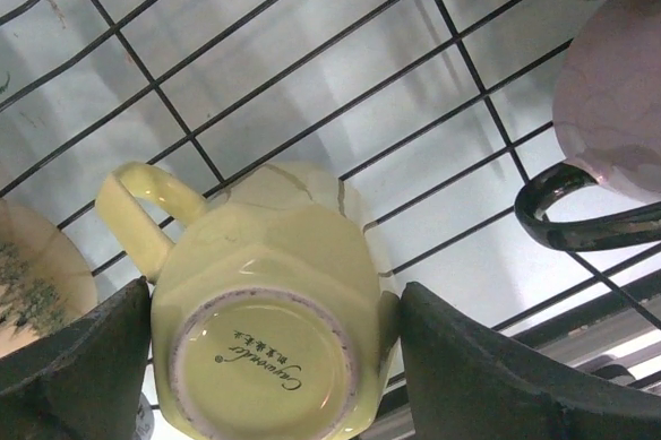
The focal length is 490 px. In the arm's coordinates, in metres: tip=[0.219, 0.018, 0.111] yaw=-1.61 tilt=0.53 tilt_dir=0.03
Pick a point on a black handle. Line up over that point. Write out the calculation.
Black handle: pixel (660, 221)
Spot straight below the gripper: (277, 292)
Gap right in the image ≈ 0.115 m
Gap up in the image ≈ 0.022 m
Image right, in the arm's axes = (cos(yaw), sin(yaw)) = (cos(-1.61), sin(-1.61)) = (-0.039, -0.999)
Image up, in the arm's axes = (-sin(yaw), cos(yaw)) = (0.999, -0.039)
Move = gap right · image right + gap up · image up = 0.115 · (-0.039, -0.999) + 0.022 · (0.999, -0.039) = (0.017, -0.116) m
New position = tip + move = (0.219, 0.018) + (0.017, -0.116) = (0.236, -0.098) m
Length of the move = √(0.017² + (-0.116)²) = 0.117 m
Lined up already (within 0.02 m)? 0.117 ≥ 0.02, so no
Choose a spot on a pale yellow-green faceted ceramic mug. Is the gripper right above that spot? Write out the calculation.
Pale yellow-green faceted ceramic mug: pixel (273, 299)
Spot straight below the gripper: (277, 292)
Gap right in the image ≈ 0.000 m
Gap up in the image ≈ 0.015 m
Image right, in the arm's axes = (cos(yaw), sin(yaw)) = (cos(-1.61), sin(-1.61)) = (-0.039, -0.999)
Image up, in the arm's axes = (-sin(yaw), cos(yaw)) = (0.999, -0.039)
Move = gap right · image right + gap up · image up = 0.000 · (-0.039, -0.999) + 0.015 · (0.999, -0.039) = (0.015, -0.001) m
New position = tip + move = (0.219, 0.018) + (0.015, -0.001) = (0.234, 0.017) m
Length of the move = √(0.015² + (-0.001)²) = 0.015 m
Lined up (within 0.02 m)? 0.015 < 0.02, so yes
